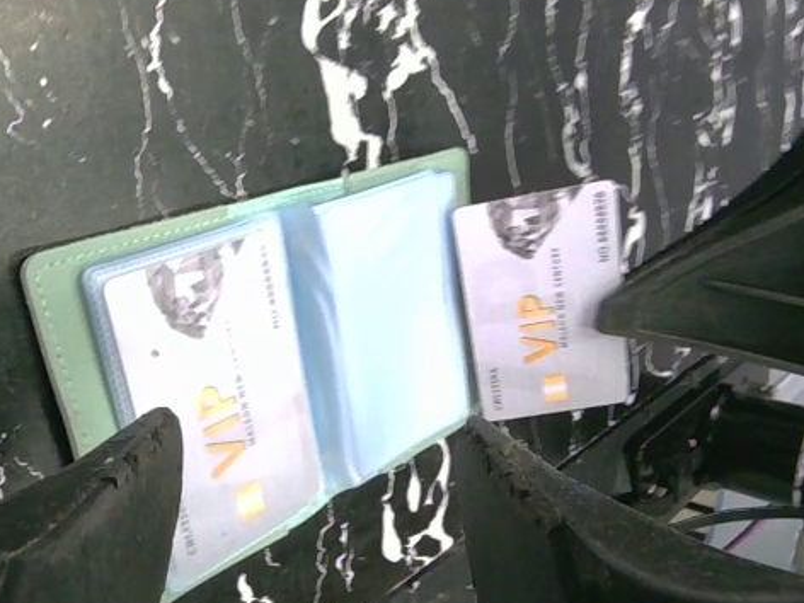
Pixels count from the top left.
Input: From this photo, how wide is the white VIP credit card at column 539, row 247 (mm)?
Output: roughly 49 millimeters
